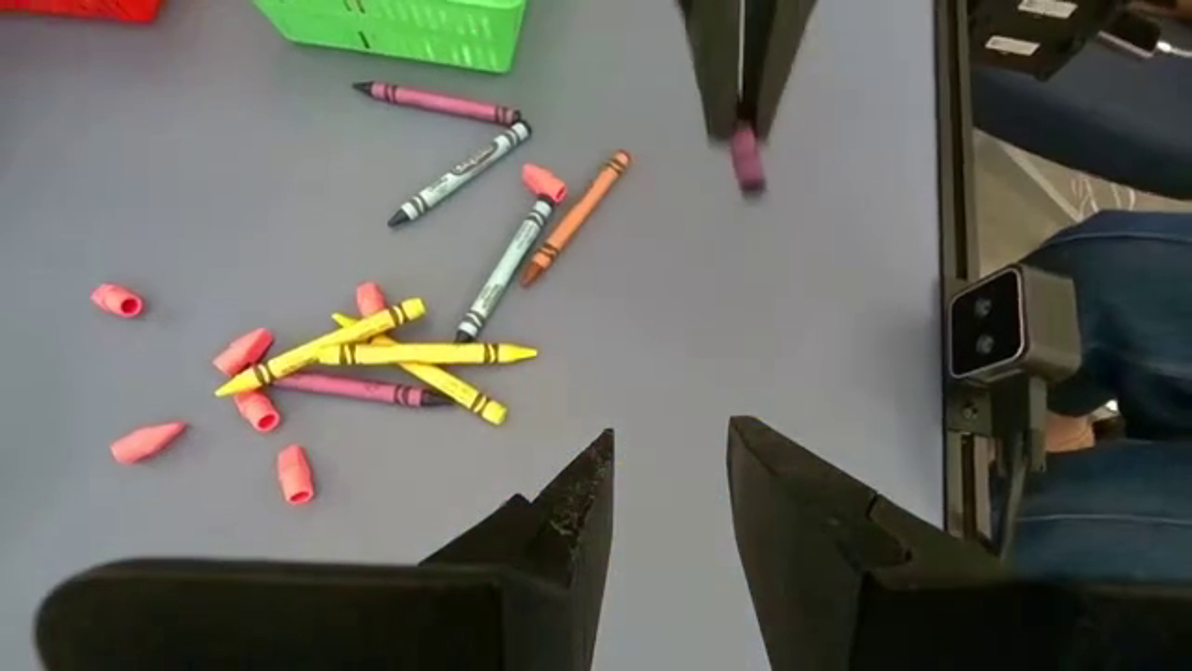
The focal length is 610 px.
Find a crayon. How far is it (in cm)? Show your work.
Location: (514, 136)
Edge pixels: (389, 226), (528, 125)
Apparent size = √((528 - 389)² + (226 - 125)²) = 172 px
Real size ≈ 8.9 cm
Depth = focal length · real size / apparent size = 610 · 8.9 / 172 = 31.6 cm
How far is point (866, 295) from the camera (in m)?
0.304
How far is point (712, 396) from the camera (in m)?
0.280
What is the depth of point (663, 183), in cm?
31.7
